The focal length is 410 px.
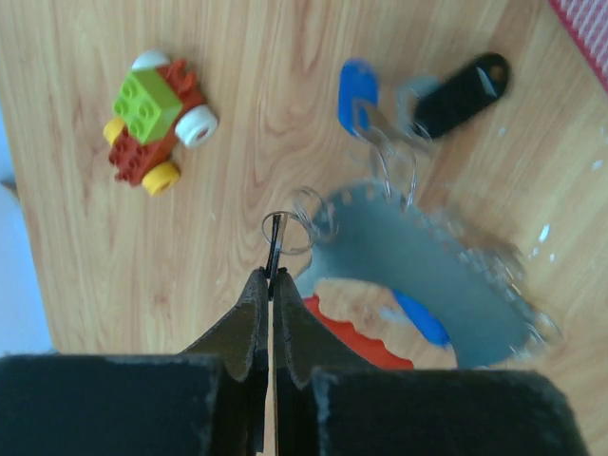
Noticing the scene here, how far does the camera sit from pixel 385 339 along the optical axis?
0.285 meters

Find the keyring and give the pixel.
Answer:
(289, 228)

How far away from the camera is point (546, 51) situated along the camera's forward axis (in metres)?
0.176

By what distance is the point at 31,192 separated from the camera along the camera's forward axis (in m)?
0.456

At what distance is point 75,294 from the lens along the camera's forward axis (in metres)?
0.515

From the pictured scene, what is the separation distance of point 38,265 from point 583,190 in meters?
0.603

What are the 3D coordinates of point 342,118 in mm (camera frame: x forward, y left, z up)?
(229, -21, 61)

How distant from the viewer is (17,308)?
57.0 cm

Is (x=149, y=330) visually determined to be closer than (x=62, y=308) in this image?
Yes

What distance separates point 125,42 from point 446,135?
9.12 inches

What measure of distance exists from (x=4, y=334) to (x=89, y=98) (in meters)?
0.443

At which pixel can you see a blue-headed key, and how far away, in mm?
(356,94), 216 mm

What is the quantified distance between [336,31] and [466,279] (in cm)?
14.7

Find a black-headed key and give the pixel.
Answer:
(460, 93)

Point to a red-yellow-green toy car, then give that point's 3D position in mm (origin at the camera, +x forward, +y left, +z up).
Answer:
(151, 119), at (241, 92, 65)

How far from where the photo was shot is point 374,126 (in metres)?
0.224

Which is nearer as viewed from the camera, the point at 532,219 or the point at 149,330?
the point at 532,219

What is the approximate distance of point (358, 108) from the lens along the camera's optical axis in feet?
0.721

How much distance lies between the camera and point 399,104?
0.702 feet

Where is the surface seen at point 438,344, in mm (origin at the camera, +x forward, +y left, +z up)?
(252, -80, -70)

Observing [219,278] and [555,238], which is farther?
[219,278]
